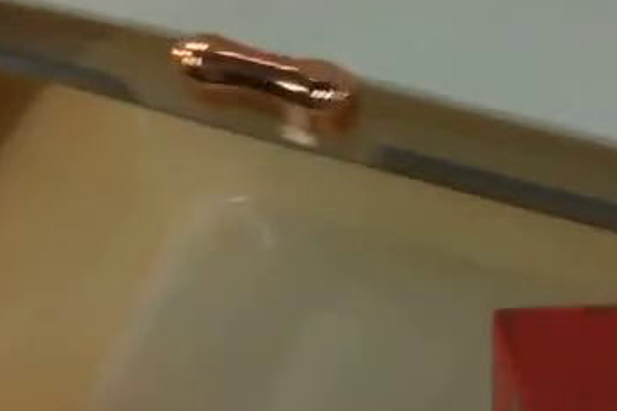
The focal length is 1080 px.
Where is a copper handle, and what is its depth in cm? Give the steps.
Location: (308, 93)
Endpoints: (175, 61), (355, 106)
Size in pixels = sqrt((355 - 175)^2 + (106 - 61)^2) = 186 px
Physical size ≈ 4.9 cm
Depth = focal length * physical size / size in pixels = 1080 * 4.9 / 186 = 28.5 cm
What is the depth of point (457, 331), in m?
0.506
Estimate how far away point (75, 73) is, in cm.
29.1
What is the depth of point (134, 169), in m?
0.503
